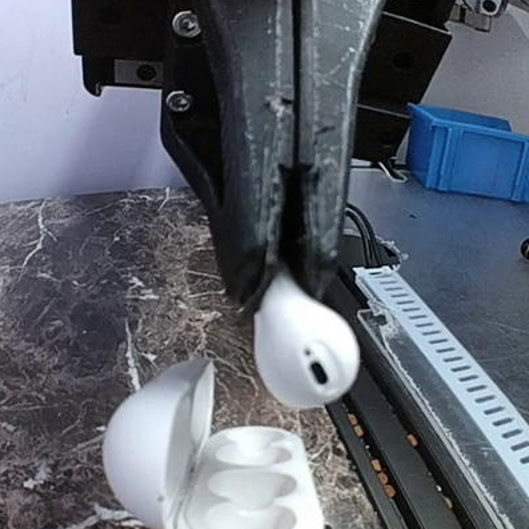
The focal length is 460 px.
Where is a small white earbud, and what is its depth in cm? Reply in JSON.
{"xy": [307, 347], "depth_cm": 5.6}
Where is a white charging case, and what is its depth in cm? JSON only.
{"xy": [232, 491], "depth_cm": 7.2}
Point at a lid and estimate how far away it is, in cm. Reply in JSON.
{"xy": [159, 431], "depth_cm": 6.8}
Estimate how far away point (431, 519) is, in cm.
20.4
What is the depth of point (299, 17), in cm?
6.6
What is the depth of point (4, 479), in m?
0.214
